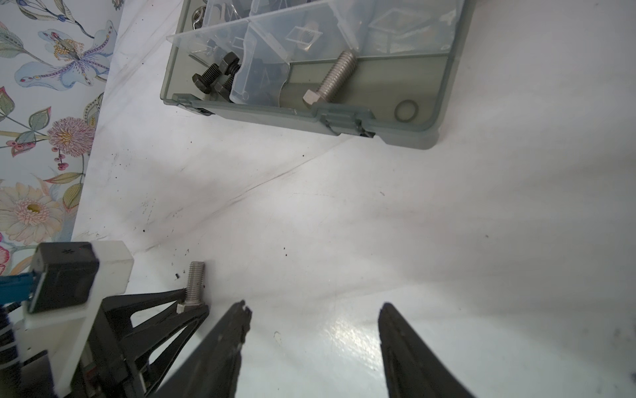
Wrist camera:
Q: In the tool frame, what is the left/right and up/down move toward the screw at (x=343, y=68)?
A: 2.9 cm right / 8.7 cm up
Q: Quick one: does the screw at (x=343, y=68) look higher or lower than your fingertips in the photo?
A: higher
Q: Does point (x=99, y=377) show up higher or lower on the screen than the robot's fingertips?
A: lower
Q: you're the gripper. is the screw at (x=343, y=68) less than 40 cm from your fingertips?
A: yes
